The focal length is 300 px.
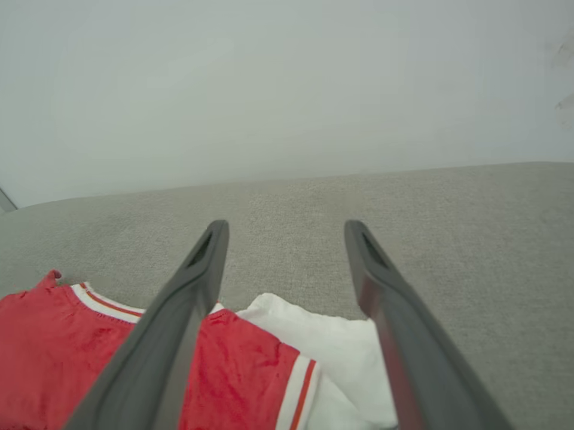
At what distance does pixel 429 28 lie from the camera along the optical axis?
0.46 metres

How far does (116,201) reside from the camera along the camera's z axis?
506mm

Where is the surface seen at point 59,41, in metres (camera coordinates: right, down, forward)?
(-0.456, -0.348, 0.549)

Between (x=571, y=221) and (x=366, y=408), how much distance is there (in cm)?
28.5

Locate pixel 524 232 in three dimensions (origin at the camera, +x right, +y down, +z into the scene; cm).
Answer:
(23.4, 1.7, 28.4)

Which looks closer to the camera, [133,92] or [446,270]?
[446,270]

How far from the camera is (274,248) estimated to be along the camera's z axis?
31.8 centimetres

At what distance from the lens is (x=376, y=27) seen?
46.7cm

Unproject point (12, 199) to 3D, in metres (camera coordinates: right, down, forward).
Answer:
(-0.846, -0.049, 0.853)

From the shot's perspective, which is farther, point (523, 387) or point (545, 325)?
point (545, 325)

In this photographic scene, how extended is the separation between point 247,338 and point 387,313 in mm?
146

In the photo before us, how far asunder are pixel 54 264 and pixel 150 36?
429 millimetres

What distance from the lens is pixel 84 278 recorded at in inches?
13.14

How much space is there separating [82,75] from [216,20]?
12.77 inches

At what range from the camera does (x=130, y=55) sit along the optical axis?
549mm

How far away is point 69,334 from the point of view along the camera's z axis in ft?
0.74

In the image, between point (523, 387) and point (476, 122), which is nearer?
point (523, 387)

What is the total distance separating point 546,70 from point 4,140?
1.20 m

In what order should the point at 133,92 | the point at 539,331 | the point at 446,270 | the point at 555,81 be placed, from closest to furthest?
the point at 539,331 → the point at 446,270 → the point at 555,81 → the point at 133,92

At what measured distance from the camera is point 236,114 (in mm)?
589

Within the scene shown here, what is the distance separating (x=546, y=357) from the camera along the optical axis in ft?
0.62

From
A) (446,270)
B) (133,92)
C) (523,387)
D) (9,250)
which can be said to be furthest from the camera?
(133,92)

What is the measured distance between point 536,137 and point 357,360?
58.0 cm
